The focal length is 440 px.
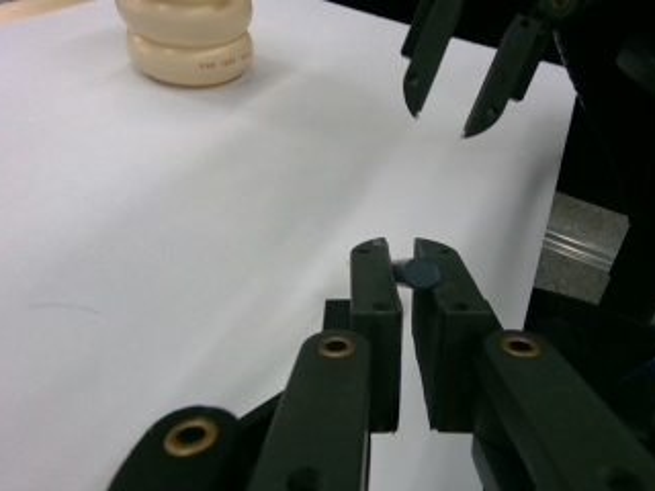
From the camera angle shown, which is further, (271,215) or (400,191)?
(400,191)

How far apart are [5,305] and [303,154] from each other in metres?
0.19

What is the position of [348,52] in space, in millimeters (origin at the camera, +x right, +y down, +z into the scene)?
(23, -200, 456)

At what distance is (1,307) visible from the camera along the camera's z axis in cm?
20.9

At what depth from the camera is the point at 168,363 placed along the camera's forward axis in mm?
196

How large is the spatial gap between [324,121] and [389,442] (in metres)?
0.25

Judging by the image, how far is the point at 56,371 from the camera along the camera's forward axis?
0.19 meters

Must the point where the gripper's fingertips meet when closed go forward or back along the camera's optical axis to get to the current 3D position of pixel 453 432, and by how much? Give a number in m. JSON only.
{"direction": "back", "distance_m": 0.030}

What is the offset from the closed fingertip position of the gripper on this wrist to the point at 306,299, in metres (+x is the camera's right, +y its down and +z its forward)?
(-0.030, 0.021, 0.115)

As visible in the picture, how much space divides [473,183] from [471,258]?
80 mm

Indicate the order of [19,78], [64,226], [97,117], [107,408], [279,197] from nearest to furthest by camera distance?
[107,408], [64,226], [279,197], [97,117], [19,78]

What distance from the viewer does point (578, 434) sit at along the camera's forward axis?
0.05m

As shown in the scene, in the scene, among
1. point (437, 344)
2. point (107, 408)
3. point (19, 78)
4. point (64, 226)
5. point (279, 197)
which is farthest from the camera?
point (19, 78)

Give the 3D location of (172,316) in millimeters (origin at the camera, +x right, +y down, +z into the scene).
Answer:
(-72, 33, 213)

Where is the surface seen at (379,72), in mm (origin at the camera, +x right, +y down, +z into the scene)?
(52, -170, 431)

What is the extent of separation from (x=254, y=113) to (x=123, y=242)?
158 mm

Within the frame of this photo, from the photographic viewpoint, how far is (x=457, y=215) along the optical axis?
0.29m

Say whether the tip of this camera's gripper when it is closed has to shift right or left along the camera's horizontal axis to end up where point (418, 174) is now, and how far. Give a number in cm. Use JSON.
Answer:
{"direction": "right", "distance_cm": 4.6}

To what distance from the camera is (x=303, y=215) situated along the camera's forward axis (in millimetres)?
272

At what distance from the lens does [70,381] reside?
0.19 meters

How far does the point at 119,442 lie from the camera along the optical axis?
0.560ft

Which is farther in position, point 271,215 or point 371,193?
point 371,193

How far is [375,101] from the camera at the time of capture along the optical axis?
0.39 m

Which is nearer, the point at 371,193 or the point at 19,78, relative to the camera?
the point at 371,193

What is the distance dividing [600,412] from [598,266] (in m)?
1.21

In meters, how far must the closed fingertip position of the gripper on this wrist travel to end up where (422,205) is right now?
0.19

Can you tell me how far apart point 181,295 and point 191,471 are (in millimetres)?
178
